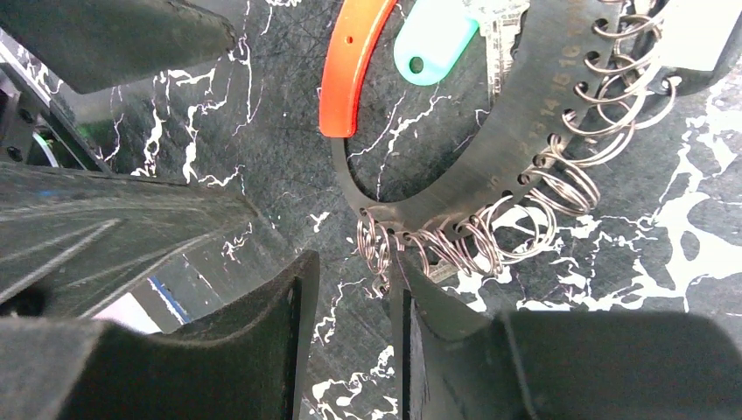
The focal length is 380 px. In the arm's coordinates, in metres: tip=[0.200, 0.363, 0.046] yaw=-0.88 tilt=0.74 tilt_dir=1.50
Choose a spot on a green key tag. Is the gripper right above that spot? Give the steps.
Green key tag: at (439, 30)
Going straight down, the gripper lands at: (388, 232)
Gap right in the image ≈ 0.022 m
Gap up in the image ≈ 0.082 m
Image right, in the arm's axes = (cos(yaw), sin(yaw)) = (cos(-0.88), sin(-0.88)) = (0.637, -0.771)
Image up, in the arm's axes = (-sin(yaw), cos(yaw)) = (0.771, 0.637)
Move = gap right × image right + gap up × image up = 0.022 × (0.637, -0.771) + 0.082 × (0.771, 0.637) = (0.077, 0.035) m
New position = tip + move = (0.200, 0.363) + (0.077, 0.035) = (0.277, 0.398) m
Length of the move = √(0.077² + 0.035²) = 0.085 m
Lined up (within 0.02 m)? 0.085 ≥ 0.02, so no
